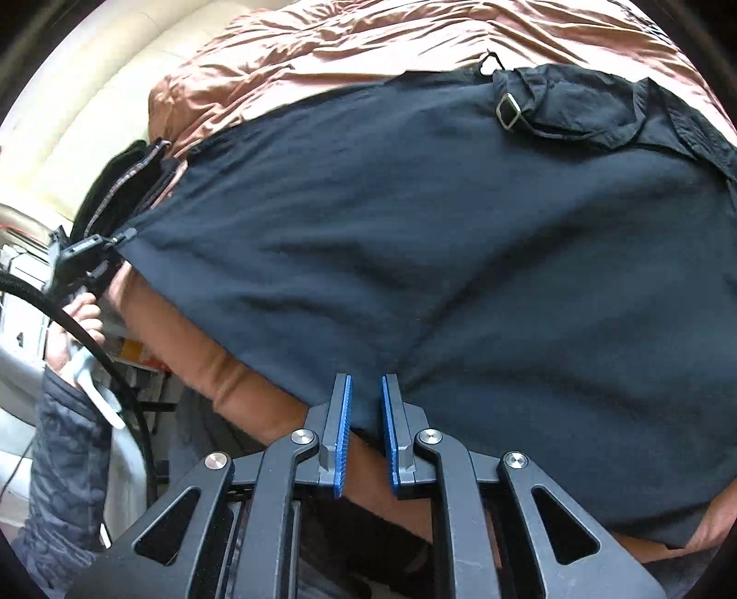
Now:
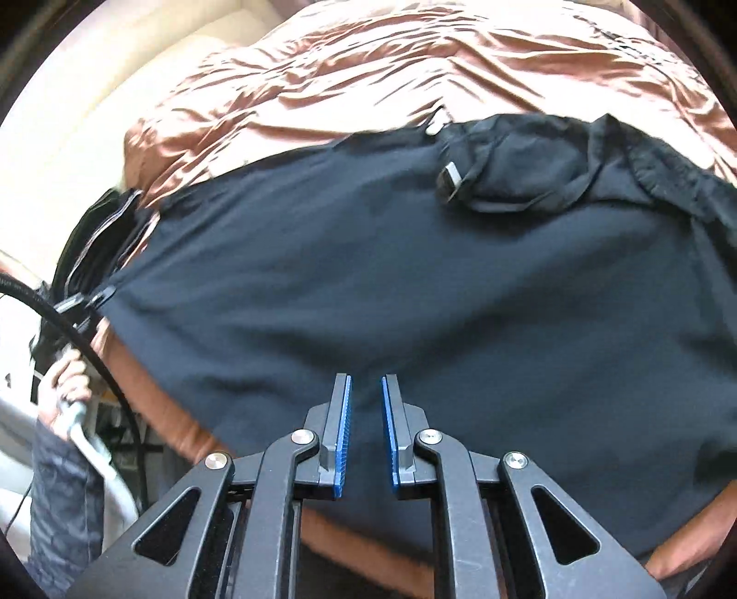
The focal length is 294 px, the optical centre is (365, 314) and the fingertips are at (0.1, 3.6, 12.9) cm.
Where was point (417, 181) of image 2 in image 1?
[474, 110]
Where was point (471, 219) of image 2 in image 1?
[527, 148]
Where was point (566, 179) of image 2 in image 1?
[616, 123]
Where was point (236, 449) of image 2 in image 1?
[266, 376]
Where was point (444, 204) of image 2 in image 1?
[504, 129]
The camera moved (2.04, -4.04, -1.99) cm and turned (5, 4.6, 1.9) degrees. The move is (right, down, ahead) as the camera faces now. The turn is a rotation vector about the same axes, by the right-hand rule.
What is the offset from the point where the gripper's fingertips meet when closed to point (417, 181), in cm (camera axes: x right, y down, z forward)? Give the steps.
In image 1: (474, 110)
Lens distortion: too large to triangulate
Depth ≈ 24.9 cm
Right of the camera ≈ 4.9 cm
Down from the camera ≈ -12.3 cm
Offset = (right, down, depth) − fingertips = (4.9, -12.3, 24.9) − (0.1, 3.6, 12.9) = (4.8, -15.9, 12.0) cm
Between the fingers? no
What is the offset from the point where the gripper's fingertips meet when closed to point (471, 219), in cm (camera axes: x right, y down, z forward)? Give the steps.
In image 1: (527, 148)
Lens distortion: too large to triangulate
Depth ≈ 21.4 cm
Right of the camera ≈ 8.5 cm
Down from the camera ≈ -7.6 cm
Offset = (right, down, depth) − fingertips = (8.5, -7.6, 21.4) − (0.1, 3.6, 12.9) = (8.4, -11.2, 8.5) cm
Between the fingers? no
